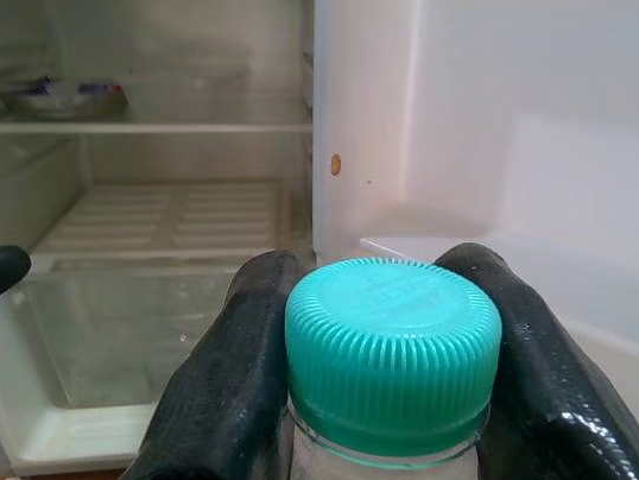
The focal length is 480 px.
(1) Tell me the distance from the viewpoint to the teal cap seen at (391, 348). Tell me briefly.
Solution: 0.060 metres, roughly.
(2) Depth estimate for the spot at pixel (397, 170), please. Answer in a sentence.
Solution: I'd estimate 0.352 metres.
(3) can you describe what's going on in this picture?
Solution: a gripper with dark fingers is holding a bottle with a ridged teal cap in front of an open fridge. the fridge is mostly empty, with a clear drawer at the bottom and something in a shallow dish or wrapper on the upper shelf. the white door is swung open on the right and has a small brownish spot near its edge.
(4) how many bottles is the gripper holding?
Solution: the gripper is holding one bottle.
